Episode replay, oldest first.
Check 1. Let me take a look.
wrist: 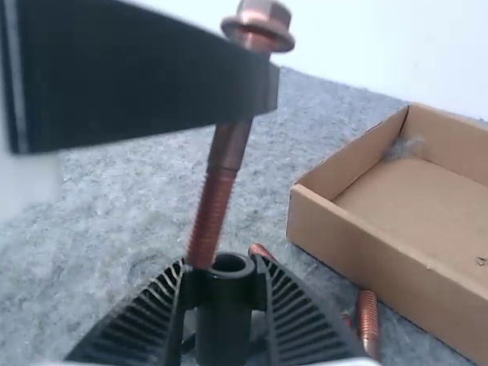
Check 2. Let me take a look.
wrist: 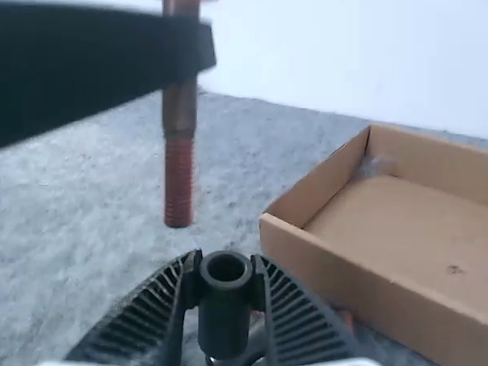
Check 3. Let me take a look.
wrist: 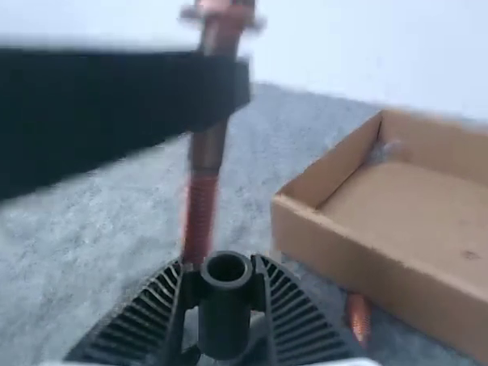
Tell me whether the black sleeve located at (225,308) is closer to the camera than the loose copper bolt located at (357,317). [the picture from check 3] Yes.
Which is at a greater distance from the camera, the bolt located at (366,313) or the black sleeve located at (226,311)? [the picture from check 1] Farther: the bolt
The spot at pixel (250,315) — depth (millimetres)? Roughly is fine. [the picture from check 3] Around 128 millimetres.
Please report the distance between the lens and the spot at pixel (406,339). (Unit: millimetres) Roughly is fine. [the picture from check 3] Estimated at 170 millimetres.
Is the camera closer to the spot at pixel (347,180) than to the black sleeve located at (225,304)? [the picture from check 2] No.
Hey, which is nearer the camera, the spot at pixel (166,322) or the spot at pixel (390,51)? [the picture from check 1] The spot at pixel (166,322), I think.
